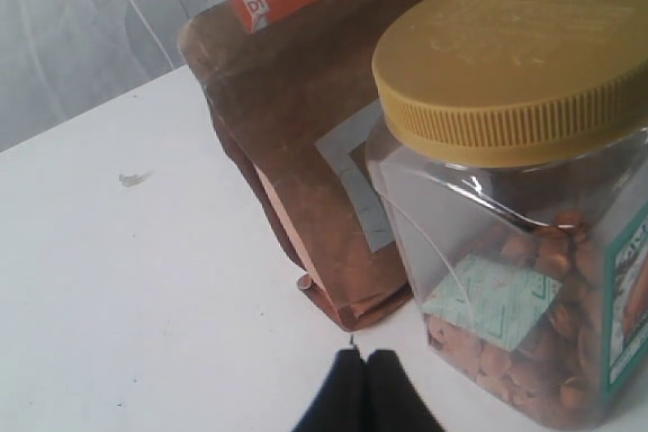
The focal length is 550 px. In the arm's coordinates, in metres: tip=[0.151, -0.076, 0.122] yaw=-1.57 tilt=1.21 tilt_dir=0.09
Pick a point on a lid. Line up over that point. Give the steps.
Lid: at (491, 81)
Where the gripper would land: below the image
Error right in the image ≈ 0.041 m
Error up in the image ≈ 0.066 m
Image right, in the arm's axes = (cos(yaw), sin(yaw)) = (cos(-1.57), sin(-1.57)) = (0.001, -1.000)
Image up, in the arm's axes = (-sin(yaw), cos(yaw)) = (1.000, 0.001)
Move = error right × image right + error up × image up = 0.041 × (0.001, -1.000) + 0.066 × (1.000, 0.001) = (0.066, -0.041) m
New position = tip + move = (0.151, -0.076) + (0.066, -0.041) = (0.217, -0.117) m
Distance to move = √(0.066² + (-0.041)²) = 0.078 m
Lined up before the move (within 0.02 m)? 0.078 ≥ 0.02, so no
